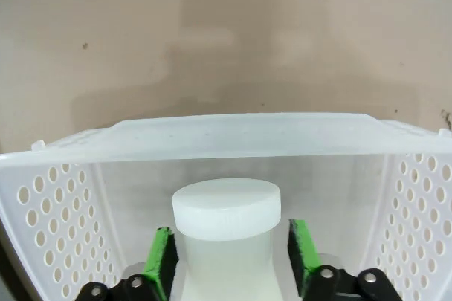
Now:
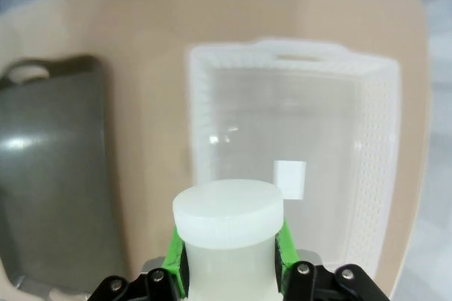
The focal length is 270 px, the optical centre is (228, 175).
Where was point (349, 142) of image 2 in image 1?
[354, 239]
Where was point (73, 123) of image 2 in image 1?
out of view
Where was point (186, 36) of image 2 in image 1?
[35, 74]
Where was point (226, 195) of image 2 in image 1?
moved
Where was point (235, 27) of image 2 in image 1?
[110, 36]
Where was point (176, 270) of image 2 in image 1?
on the gripper
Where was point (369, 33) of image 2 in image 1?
[416, 22]
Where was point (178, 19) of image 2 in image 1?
[22, 44]
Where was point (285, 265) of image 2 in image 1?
on the gripper
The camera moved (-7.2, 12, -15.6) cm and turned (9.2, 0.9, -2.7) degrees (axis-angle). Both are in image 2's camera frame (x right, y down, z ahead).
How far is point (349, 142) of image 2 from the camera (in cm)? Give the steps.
Same point in image 1: (354, 239)
Lens distortion: too large to triangulate
Estimated depth ~ 32.2 cm
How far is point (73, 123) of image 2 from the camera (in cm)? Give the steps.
Same point in image 1: out of view, so can't triangulate
Estimated depth ~ 32.0 cm
